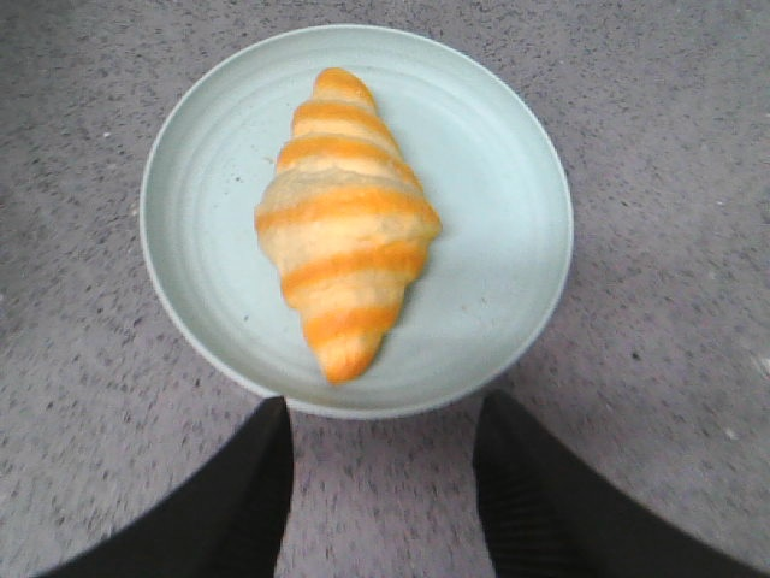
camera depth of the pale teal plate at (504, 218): 30.6 centimetres
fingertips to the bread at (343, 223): 14.5 centimetres
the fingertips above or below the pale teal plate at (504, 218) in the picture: below
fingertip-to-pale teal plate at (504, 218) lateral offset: right by 6.2 centimetres
